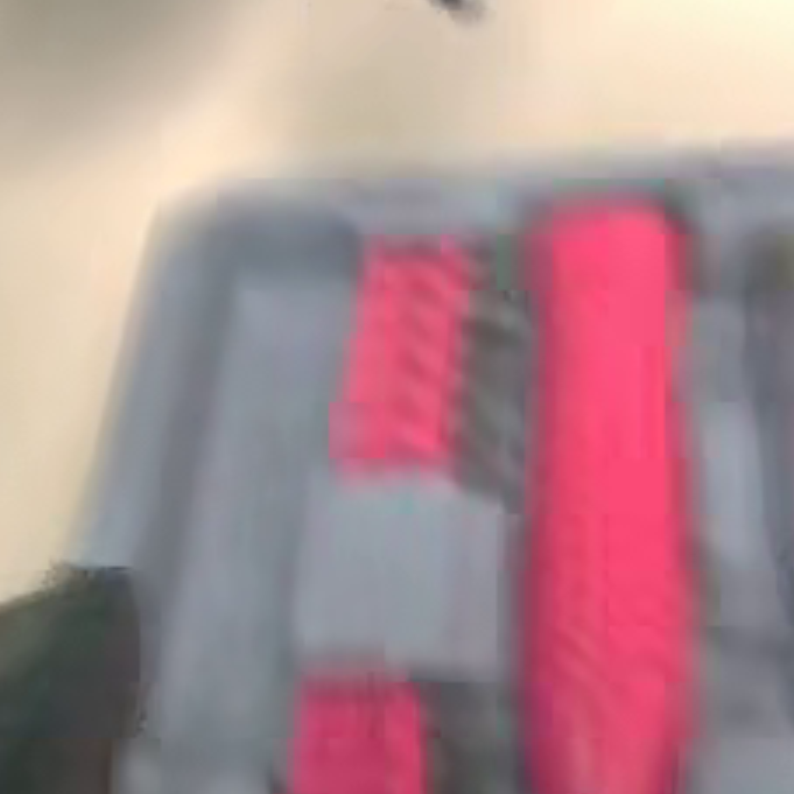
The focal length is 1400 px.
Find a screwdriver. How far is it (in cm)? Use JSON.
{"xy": [606, 536], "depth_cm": 18.0}
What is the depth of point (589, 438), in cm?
19.0
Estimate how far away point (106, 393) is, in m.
0.239
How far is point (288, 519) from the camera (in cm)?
21.0
